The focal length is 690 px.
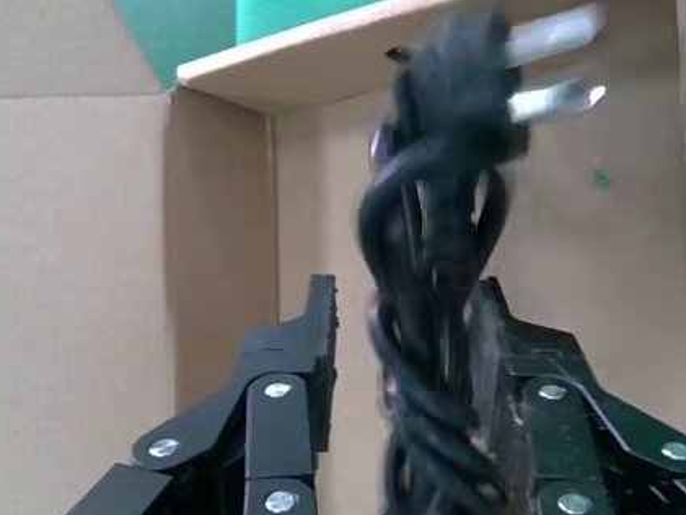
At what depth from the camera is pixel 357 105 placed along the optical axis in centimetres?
30.7

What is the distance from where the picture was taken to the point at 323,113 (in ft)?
1.04

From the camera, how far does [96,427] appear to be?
0.900 feet

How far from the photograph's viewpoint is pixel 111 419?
274 mm

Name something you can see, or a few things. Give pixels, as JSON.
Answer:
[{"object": "data cable", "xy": [437, 334]}]
